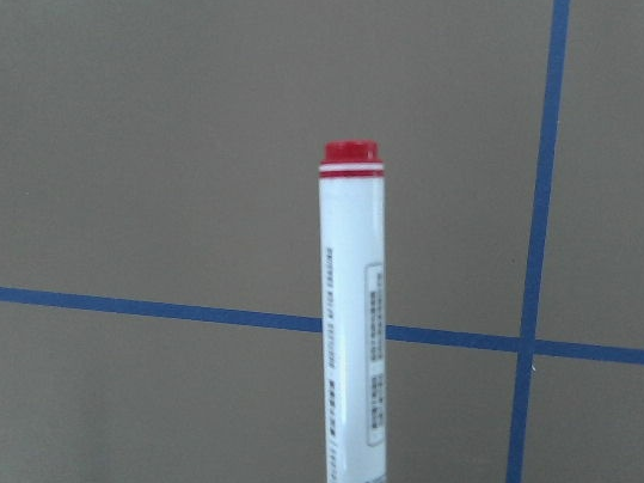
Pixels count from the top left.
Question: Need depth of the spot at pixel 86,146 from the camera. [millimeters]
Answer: Somewhere near 381 millimeters.

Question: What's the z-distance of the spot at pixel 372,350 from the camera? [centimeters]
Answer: Somewhere near 12.5 centimeters.

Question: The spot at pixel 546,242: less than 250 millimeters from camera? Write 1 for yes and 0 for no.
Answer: 0

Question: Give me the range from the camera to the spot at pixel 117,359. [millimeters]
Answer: Close to 392 millimeters.

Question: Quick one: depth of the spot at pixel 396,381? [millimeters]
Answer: I'd estimate 382 millimeters.

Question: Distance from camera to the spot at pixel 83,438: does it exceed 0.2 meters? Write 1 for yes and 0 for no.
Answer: 1

